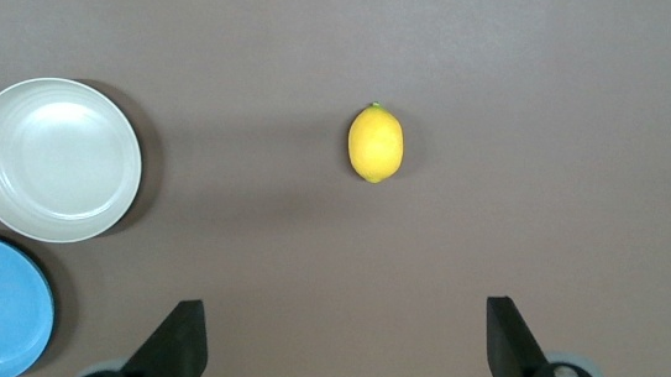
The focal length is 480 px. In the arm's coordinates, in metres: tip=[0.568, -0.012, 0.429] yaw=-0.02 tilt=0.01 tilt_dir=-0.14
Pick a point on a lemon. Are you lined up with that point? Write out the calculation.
Lemon: at (377, 134)
Spot straight below the gripper: (361, 144)
Gap right in the picture ≈ 0.019 m
Gap up in the picture ≈ 0.012 m
Picture right, in the arm's axes = (cos(yaw), sin(yaw)) = (cos(-0.02), sin(-0.02)) = (1.000, -0.020)
Picture up, in the arm's axes = (-sin(yaw), cos(yaw)) = (0.020, 1.000)
Move = gap right · picture right + gap up · picture up = 0.019 · (1.000, -0.020) + 0.012 · (0.020, 1.000) = (0.019, 0.012) m
Target = tip + move = (0.568, -0.012) + (0.019, 0.012) = (0.587, 0.000) m
Distance to move = √(0.019² + 0.012²) = 0.022 m
Lined up (within 0.02 m)? 0.022 ≥ 0.02, so no
